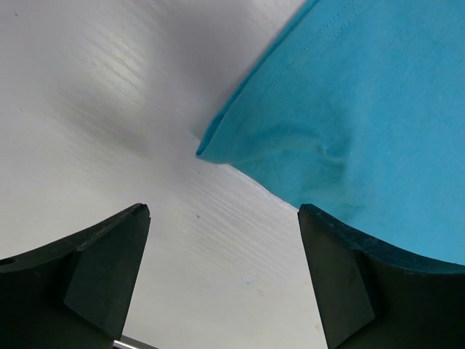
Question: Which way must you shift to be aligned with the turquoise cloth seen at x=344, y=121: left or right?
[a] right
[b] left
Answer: a

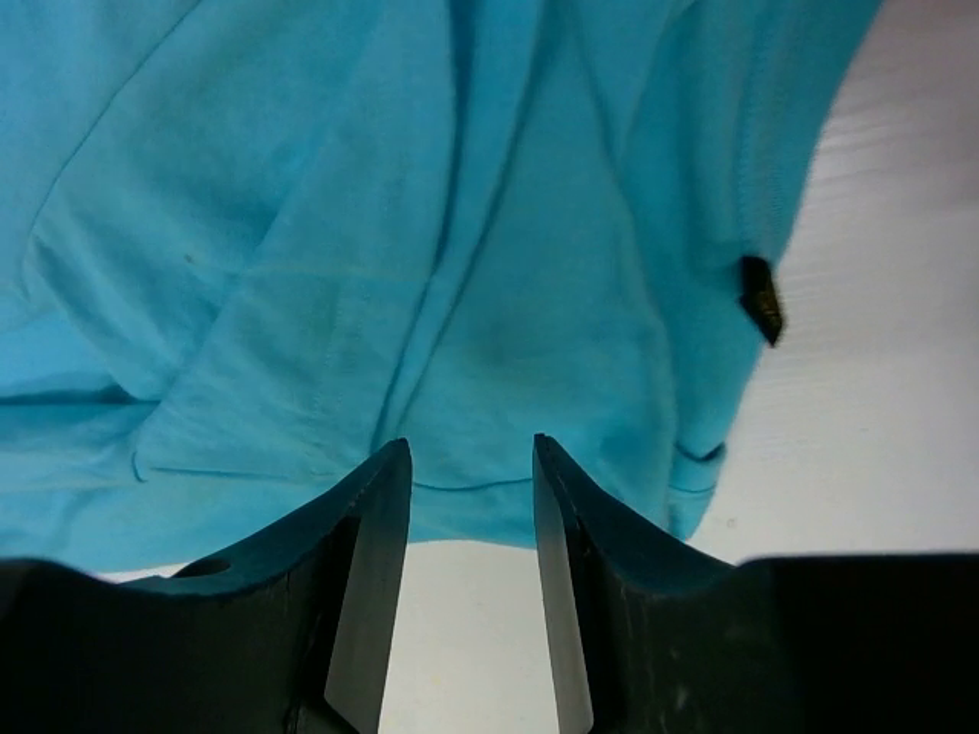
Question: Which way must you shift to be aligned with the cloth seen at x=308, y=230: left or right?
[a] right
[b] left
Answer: b

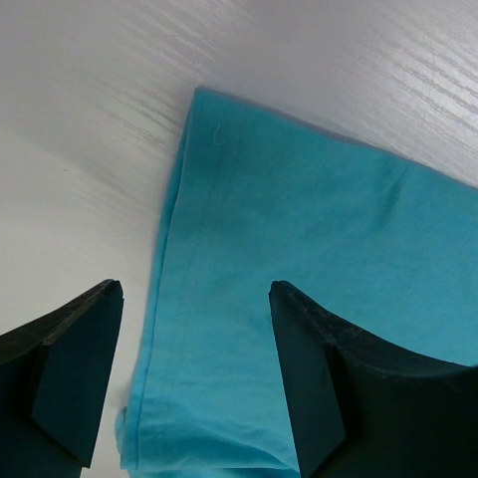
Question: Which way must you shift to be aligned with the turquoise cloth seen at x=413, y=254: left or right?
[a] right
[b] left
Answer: a

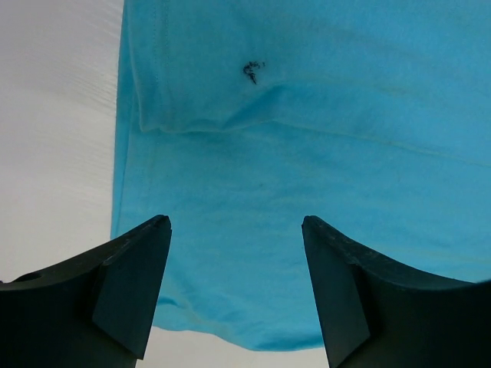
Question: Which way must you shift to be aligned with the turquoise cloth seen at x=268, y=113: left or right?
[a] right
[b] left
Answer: a

